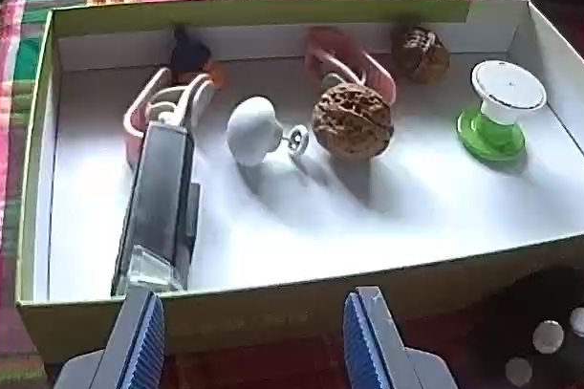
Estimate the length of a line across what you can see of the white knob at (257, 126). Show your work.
Physical size: about 2.3 cm
Edges: (230, 152), (274, 110)
Apparent size = sqrt((274 - 230)^2 + (152 - 110)^2) = 61 px
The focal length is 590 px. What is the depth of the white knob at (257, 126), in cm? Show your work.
Depth = focal length * physical size / apparent size = 590 * 2.3 / 61 = 22.2 cm
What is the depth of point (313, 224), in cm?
21.1
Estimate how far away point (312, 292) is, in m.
0.156
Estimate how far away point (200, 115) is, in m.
0.246
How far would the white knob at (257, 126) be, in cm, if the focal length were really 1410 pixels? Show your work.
Depth = focal length * physical size / apparent size = 1410 * 2.3 / 61 = 53.2 cm
